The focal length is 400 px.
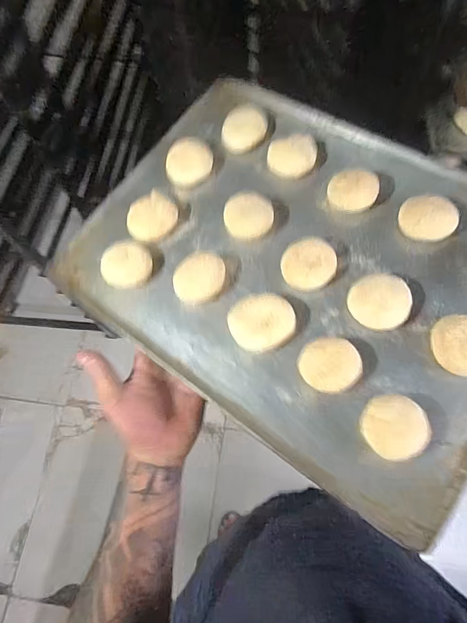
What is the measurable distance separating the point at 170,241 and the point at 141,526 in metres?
0.293

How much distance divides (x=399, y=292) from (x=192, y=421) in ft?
0.796

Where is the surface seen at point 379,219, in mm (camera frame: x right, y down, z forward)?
(150, -95, 415)

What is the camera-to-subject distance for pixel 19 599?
135.1 cm

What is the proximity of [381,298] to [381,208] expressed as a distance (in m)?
0.105

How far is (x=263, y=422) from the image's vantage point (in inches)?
14.19

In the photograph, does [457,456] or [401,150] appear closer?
[457,456]

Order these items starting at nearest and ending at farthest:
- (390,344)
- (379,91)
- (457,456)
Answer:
(457,456) → (390,344) → (379,91)

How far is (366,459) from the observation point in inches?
12.99

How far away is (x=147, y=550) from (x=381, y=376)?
0.905 ft

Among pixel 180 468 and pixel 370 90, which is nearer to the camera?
pixel 180 468

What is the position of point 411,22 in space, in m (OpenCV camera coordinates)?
(0.258, -0.419, 0.586)

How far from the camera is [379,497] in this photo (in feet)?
1.042

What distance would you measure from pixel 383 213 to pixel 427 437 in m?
0.222

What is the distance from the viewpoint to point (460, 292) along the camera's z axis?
38.5cm

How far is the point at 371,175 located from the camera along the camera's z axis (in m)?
0.417

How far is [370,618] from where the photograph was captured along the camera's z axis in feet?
1.014

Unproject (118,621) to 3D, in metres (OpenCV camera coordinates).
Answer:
(-0.100, 0.271, 0.352)

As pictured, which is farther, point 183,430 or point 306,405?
point 183,430

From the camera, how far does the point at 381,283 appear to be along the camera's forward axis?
37.8 centimetres

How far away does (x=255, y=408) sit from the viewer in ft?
1.204

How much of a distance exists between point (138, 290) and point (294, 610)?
0.324 m

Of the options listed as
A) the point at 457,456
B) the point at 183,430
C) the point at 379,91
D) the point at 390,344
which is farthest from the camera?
the point at 379,91
